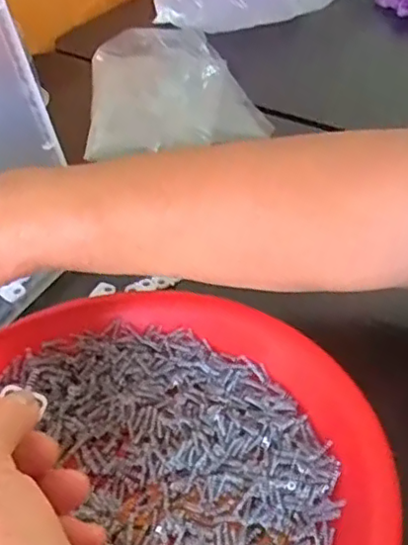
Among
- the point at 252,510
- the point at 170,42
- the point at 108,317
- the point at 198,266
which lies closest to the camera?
the point at 252,510

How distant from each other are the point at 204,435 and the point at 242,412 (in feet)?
0.080

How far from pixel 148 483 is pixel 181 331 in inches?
3.56

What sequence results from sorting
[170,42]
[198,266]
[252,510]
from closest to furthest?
[252,510], [198,266], [170,42]

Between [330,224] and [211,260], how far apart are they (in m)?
0.060

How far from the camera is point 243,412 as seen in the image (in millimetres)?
316

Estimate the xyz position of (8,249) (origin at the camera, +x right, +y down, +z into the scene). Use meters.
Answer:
(-0.086, -0.010, 0.285)

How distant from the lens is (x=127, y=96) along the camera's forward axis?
21.40 inches

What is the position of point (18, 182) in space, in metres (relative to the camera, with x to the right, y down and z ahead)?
(-0.081, -0.039, 0.286)

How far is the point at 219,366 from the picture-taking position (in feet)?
1.108

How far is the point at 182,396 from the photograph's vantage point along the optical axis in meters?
0.324

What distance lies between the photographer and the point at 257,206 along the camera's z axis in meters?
0.290

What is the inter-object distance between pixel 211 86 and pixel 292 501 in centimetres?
40.3

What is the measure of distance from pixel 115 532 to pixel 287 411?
100mm

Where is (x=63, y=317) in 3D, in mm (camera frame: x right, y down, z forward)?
(-77, 25, 352)

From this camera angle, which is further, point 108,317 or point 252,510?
point 108,317

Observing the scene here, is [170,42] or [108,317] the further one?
[170,42]

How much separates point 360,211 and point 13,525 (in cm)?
19.1

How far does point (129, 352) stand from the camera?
1.124ft

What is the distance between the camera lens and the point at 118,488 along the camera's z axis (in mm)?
289

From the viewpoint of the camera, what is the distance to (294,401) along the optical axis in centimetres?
31.7

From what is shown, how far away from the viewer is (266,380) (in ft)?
1.078

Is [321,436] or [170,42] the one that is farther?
[170,42]
